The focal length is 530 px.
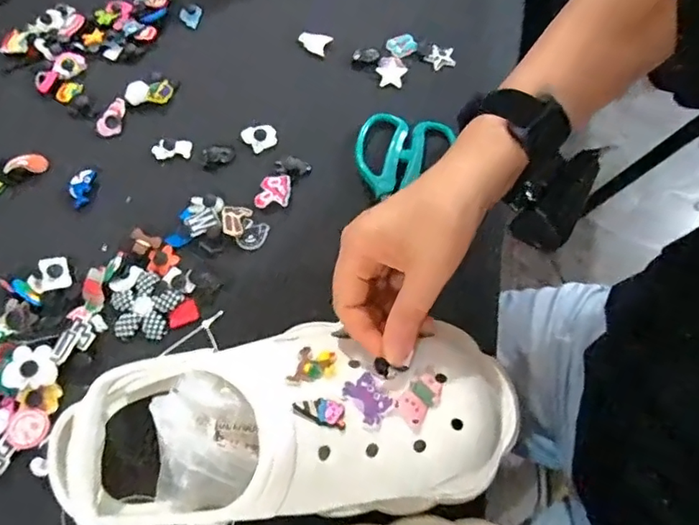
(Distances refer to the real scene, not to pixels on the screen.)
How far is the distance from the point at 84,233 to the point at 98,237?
0.042 ft

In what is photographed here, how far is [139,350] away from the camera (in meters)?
0.396

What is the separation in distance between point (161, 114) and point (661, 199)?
124.6 cm

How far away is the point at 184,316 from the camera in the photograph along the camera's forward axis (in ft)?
1.329

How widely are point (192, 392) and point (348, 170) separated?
23.5 cm

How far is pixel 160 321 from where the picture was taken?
40.2cm

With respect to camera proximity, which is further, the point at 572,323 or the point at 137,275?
the point at 572,323

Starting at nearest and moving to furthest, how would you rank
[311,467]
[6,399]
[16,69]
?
[311,467] < [6,399] < [16,69]

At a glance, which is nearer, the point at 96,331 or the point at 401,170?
the point at 96,331

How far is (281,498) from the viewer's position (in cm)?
27.7

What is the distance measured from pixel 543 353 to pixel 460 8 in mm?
427

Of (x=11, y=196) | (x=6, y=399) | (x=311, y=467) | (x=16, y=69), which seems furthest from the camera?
(x=16, y=69)

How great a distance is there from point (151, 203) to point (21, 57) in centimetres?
22.8

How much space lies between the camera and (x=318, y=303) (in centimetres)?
41.0

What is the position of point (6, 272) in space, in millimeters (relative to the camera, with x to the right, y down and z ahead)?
(-277, 8, 426)

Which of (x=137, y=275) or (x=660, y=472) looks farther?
(x=660, y=472)

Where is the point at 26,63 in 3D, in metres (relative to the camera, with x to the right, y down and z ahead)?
(-0.317, -0.196, 0.505)

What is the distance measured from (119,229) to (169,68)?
176mm

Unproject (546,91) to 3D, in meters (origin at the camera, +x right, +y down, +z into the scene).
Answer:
(0.115, -0.100, 0.308)

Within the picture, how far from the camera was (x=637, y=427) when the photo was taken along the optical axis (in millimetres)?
489

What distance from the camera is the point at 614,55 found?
0.982 ft

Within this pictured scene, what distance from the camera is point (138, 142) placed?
18.48 inches

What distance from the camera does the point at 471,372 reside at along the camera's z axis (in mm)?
318
